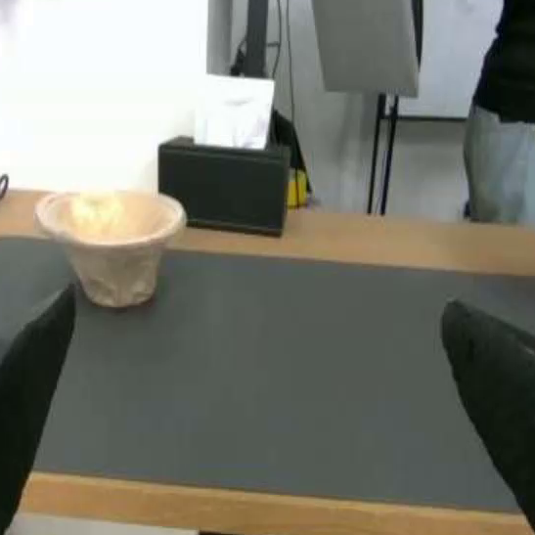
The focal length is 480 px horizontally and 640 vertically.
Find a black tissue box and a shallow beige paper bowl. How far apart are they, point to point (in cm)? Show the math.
Black tissue box: at (229, 189), depth ≈ 72.4 cm
Shallow beige paper bowl: at (121, 220), depth ≈ 57.5 cm
Difference in the image plane ≈ 14.4 cm
Depth difference = 72.4 - 57.5 = 14.9 cm
Distance = √(difference in the image plane² + depth difference²) = √(14.4² + 14.9²) = 20.7 cm
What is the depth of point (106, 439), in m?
0.33
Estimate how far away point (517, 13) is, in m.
1.22
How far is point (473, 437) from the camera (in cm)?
34.7
